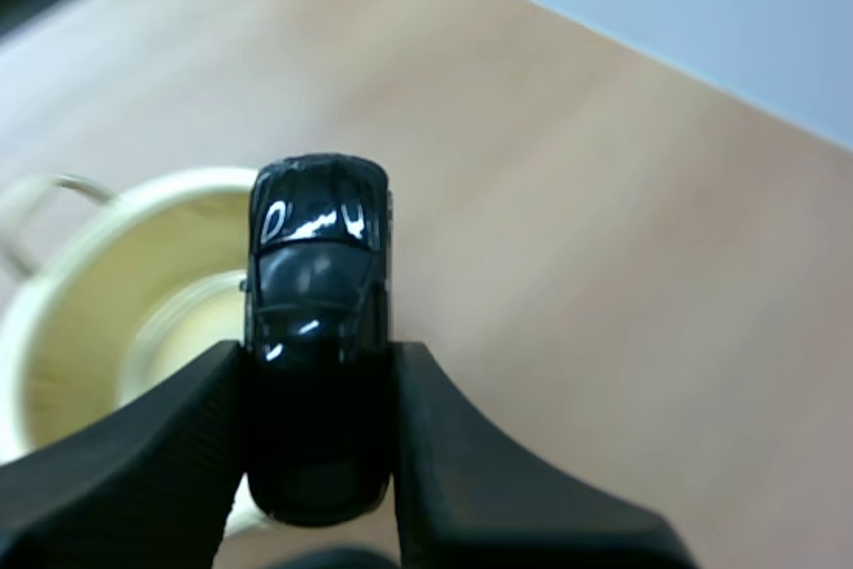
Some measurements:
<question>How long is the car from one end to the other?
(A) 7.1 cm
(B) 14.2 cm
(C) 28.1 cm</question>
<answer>(A)</answer>
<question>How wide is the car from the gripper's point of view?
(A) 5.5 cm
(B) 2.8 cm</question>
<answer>(B)</answer>
